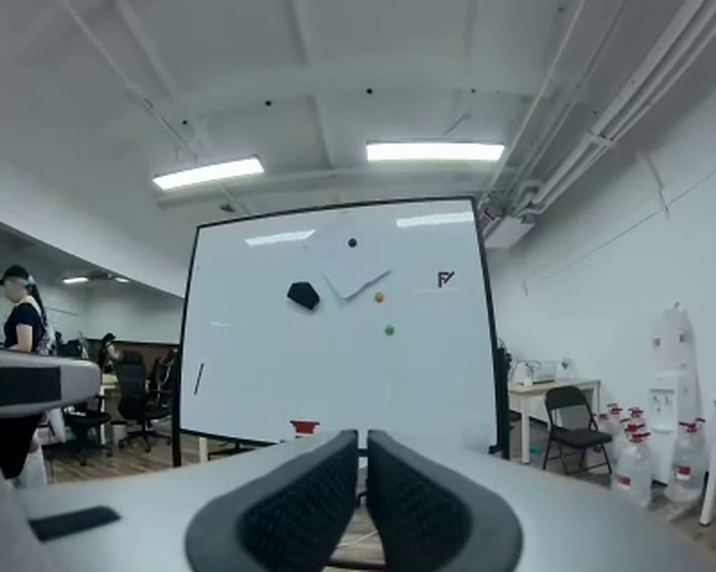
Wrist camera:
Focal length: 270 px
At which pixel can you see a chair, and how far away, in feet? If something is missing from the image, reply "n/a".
(569,422), 8 ft
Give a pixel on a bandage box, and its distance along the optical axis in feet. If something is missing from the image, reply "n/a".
n/a
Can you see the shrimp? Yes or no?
no
